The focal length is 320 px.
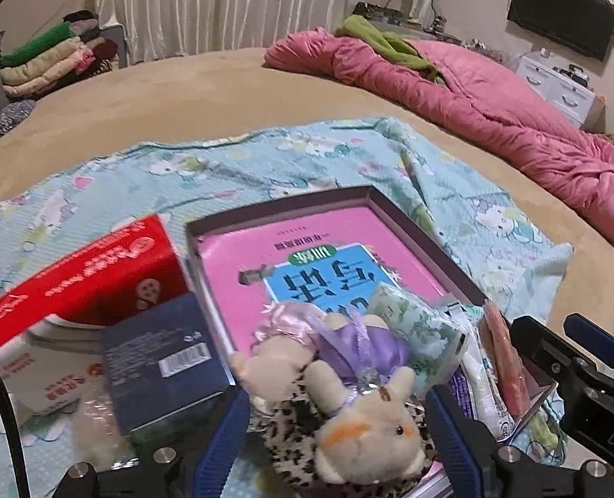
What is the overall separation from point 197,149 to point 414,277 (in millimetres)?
401

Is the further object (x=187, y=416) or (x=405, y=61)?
(x=405, y=61)

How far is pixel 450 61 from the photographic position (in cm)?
87.3

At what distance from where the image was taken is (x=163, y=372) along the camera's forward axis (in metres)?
0.158

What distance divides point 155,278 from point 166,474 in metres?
0.153

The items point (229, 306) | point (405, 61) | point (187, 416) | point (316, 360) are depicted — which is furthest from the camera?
point (405, 61)

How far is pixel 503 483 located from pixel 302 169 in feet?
1.479

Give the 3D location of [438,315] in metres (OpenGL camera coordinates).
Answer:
(0.084, -0.041, -0.190)

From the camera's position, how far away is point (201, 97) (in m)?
0.736

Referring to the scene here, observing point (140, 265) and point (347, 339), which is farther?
point (140, 265)

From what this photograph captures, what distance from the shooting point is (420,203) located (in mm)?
376

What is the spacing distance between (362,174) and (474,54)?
3.025 feet

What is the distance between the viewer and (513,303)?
0.927 feet

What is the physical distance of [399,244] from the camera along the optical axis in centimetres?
35.0

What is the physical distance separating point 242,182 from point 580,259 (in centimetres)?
54.0

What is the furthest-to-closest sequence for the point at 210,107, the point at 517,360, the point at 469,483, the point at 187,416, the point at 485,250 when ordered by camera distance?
1. the point at 210,107
2. the point at 485,250
3. the point at 517,360
4. the point at 187,416
5. the point at 469,483

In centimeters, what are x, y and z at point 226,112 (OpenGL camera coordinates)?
(-17.7, 30.2, -64.3)

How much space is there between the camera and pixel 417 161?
48.2 cm

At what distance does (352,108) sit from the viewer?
0.725 m

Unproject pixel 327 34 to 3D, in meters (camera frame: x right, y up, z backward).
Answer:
(0.050, 0.821, -1.015)

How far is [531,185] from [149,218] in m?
0.689

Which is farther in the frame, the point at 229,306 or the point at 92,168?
the point at 92,168

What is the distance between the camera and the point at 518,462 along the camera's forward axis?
0.178 ft
